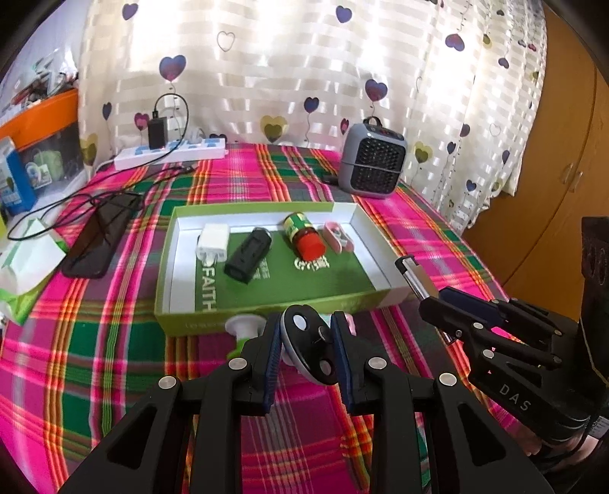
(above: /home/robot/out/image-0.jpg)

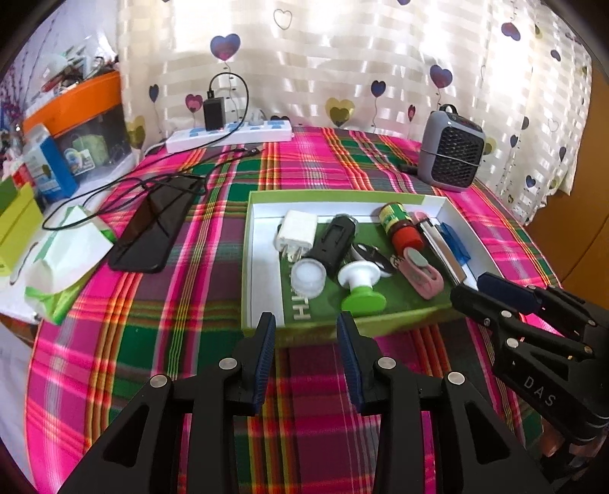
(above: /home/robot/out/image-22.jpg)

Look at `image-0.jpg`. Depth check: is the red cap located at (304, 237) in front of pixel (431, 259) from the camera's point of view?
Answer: Yes
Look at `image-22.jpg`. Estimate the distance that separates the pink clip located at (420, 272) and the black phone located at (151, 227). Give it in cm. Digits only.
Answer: 27.5
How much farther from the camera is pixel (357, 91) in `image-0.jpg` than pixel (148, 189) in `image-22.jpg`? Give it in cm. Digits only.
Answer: 22.8
